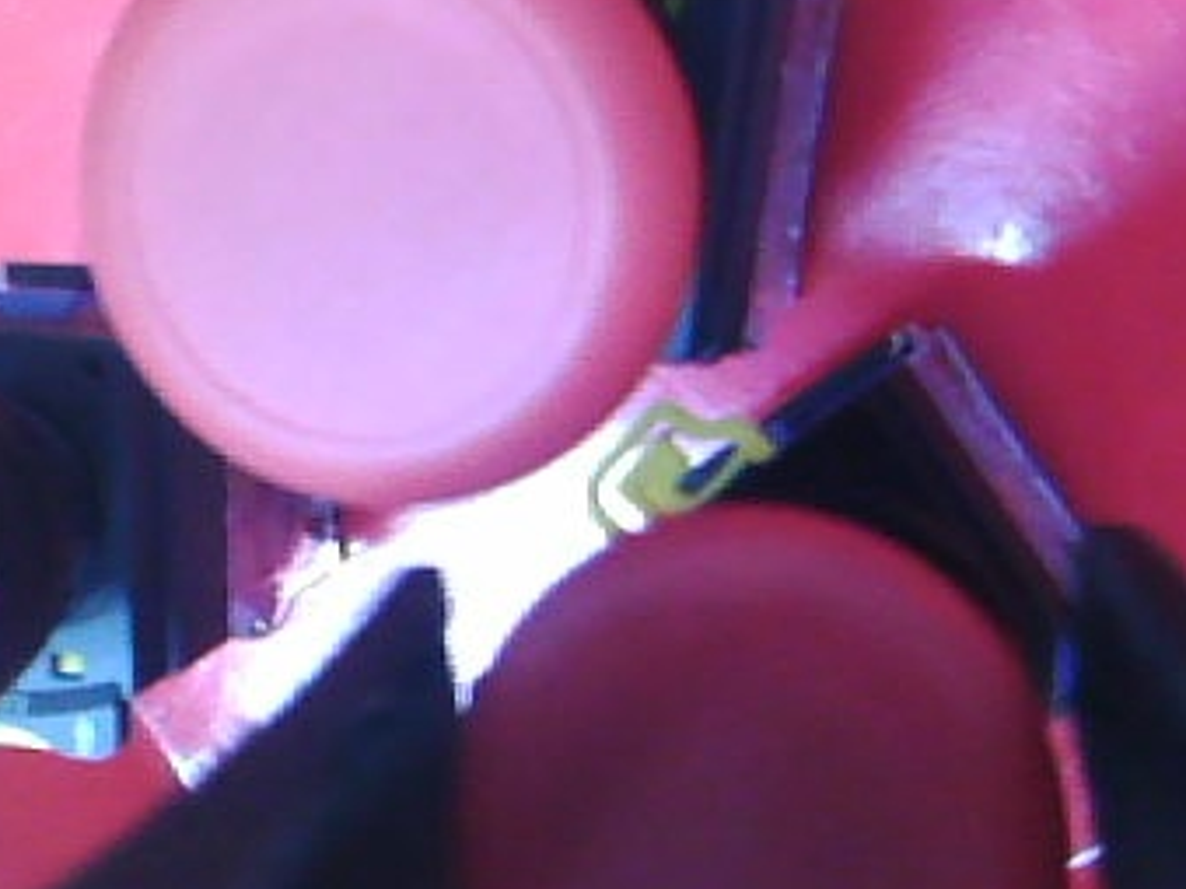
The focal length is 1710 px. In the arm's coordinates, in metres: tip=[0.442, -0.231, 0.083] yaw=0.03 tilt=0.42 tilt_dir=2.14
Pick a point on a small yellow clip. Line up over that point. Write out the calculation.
Small yellow clip: at (662, 453)
Where the gripper would land: (782, 680)
Error right in the image ≈ -0.024 m
Error up in the image ≈ 0.008 m
Image right, in the arm's axes = (cos(yaw), sin(yaw)) = (cos(0.03), sin(0.03)) = (1.000, 0.030)
Image up, in the arm's axes = (-sin(yaw), cos(yaw)) = (-0.030, 1.000)
Move = error right × image right + error up × image up = -0.024 × (1.000, 0.030) + 0.008 × (-0.030, 1.000) = (-0.024, 0.007) m
New position = tip + move = (0.442, -0.231) + (-0.024, 0.007) = (0.418, -0.224) m
Distance to move = √((-0.024)² + 0.007²) = 0.025 m
Lined up to begin with (within 0.02 m)? 0.025 ≥ 0.02, so no
